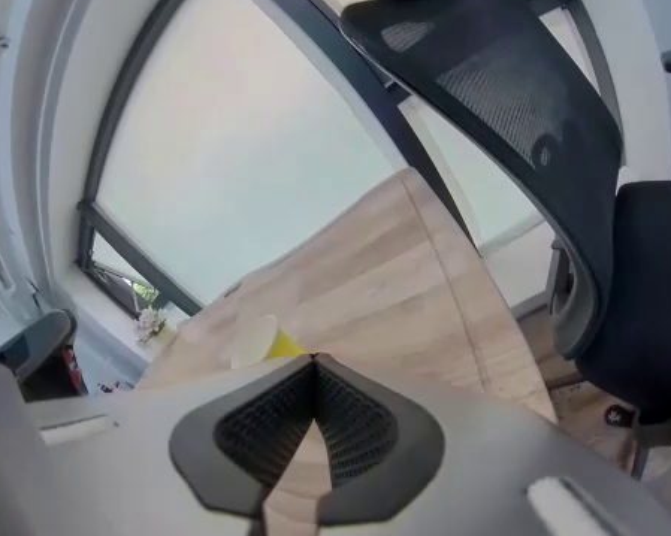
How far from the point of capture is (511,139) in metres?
0.157

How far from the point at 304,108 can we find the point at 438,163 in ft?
1.774

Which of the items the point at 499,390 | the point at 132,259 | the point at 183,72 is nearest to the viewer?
the point at 499,390

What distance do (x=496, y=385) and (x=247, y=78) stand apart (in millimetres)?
1013

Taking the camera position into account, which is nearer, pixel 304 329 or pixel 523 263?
pixel 304 329

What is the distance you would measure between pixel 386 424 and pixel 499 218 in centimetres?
109.6

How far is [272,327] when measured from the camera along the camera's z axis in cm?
22.4

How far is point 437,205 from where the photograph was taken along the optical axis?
1.018ft

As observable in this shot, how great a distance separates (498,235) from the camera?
0.908 m

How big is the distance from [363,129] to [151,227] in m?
1.301

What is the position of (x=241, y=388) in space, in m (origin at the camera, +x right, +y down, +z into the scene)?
(-0.034, 0.045, 0.074)

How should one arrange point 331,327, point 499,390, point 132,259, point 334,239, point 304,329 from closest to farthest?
point 499,390 < point 331,327 < point 304,329 < point 334,239 < point 132,259

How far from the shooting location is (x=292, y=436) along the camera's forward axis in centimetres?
8.9

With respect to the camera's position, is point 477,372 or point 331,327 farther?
point 331,327

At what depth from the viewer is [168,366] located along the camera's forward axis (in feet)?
2.200

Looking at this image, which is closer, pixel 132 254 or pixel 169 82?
pixel 169 82

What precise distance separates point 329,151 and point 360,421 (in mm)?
875

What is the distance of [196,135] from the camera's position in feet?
2.499

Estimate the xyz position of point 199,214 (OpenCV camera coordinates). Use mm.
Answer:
(-697, -267, 1015)

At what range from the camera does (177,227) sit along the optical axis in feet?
3.551

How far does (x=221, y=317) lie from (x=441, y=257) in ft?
2.086

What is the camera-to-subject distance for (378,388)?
0.250 feet

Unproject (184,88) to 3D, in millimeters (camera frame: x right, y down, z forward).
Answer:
(-611, -721, 632)
